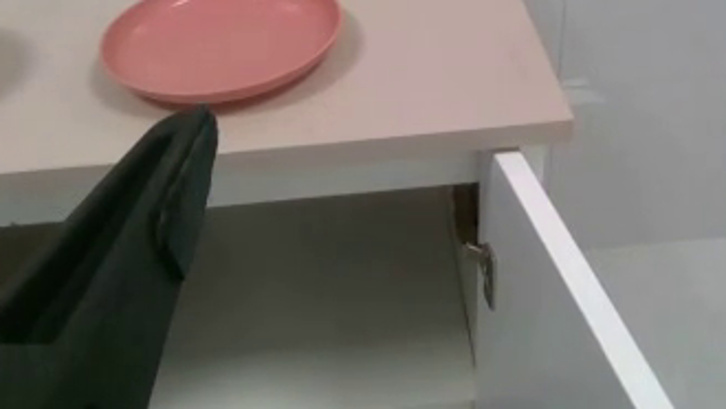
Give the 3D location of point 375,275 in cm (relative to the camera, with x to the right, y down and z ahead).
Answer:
(1.6, 7.9, 81.2)

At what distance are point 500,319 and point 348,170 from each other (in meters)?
0.162

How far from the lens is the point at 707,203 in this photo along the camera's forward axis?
1.395 meters

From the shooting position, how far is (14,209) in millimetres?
475

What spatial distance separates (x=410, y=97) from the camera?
18.13 inches

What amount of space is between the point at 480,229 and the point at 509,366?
105 mm

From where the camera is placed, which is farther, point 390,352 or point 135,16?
point 390,352

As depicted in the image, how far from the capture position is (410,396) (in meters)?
0.709

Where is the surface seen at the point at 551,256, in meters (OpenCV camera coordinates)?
(0.102, 0.028, 0.383)

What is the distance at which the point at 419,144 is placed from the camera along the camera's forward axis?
1.422 feet

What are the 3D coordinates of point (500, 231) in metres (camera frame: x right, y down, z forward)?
(0.090, 0.018, 0.463)

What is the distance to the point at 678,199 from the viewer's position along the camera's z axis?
1.384 m

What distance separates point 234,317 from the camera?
797 millimetres

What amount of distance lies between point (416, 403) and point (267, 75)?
36.7cm

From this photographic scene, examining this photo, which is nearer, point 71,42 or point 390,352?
point 71,42

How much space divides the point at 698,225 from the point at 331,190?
1198mm

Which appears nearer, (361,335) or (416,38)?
(416,38)

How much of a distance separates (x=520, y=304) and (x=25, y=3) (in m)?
0.471

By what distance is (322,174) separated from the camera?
0.455 m

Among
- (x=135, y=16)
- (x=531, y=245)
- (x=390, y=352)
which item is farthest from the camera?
(x=390, y=352)

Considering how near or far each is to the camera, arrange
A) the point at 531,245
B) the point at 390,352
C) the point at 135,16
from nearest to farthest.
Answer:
1. the point at 531,245
2. the point at 135,16
3. the point at 390,352

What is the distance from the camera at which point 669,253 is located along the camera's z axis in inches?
49.18

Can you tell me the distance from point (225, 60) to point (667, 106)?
37.33 inches
